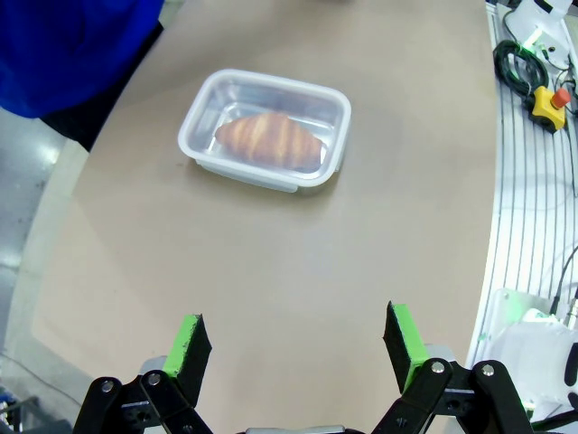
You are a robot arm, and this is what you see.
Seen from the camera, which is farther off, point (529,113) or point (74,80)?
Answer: Point (529,113).
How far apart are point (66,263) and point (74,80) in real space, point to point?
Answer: Close to 278 millimeters.
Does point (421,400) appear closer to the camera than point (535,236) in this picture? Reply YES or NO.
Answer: YES
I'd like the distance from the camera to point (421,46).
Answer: Around 472 millimeters.
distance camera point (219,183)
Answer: Somewhere near 418 millimeters.
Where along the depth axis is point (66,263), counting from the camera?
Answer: The camera is 400 millimeters from point (66,263).
